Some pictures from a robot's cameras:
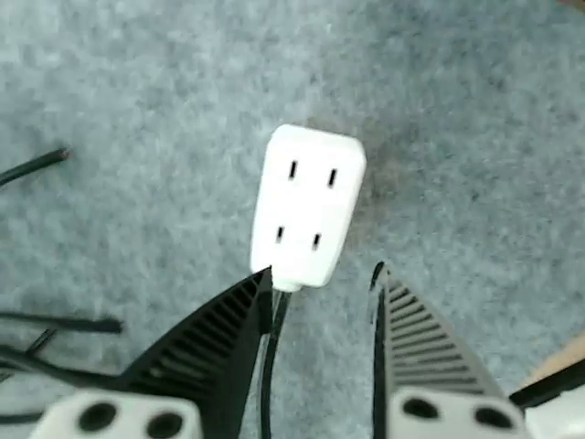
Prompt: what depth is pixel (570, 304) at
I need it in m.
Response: 0.155 meters.

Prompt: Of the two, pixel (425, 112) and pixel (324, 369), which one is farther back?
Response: Pixel (324, 369).

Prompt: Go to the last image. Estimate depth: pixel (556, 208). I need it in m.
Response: 0.141 meters.

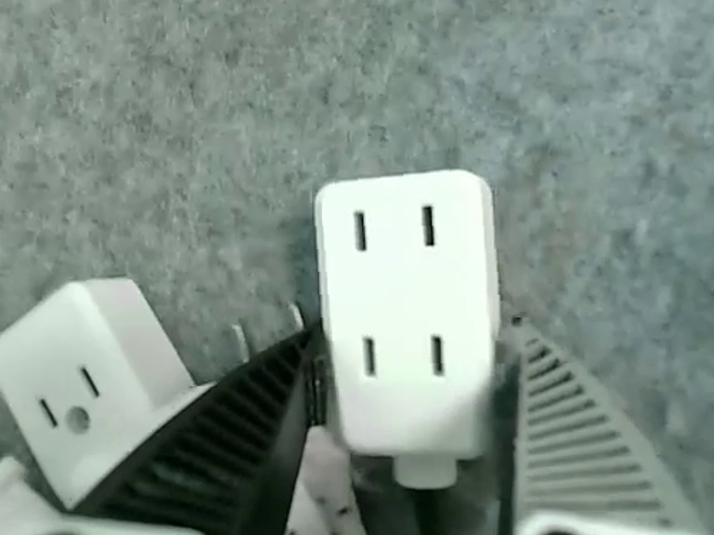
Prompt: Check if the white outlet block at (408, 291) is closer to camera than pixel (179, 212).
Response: Yes.

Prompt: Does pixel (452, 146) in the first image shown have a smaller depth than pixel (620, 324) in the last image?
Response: No.

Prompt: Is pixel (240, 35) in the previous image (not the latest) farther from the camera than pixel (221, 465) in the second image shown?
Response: Yes.

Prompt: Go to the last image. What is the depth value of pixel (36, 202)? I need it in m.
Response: 0.136 meters.

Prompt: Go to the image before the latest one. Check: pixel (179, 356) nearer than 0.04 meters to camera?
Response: No.

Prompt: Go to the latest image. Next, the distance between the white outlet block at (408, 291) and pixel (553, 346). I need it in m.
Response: 0.026 meters.

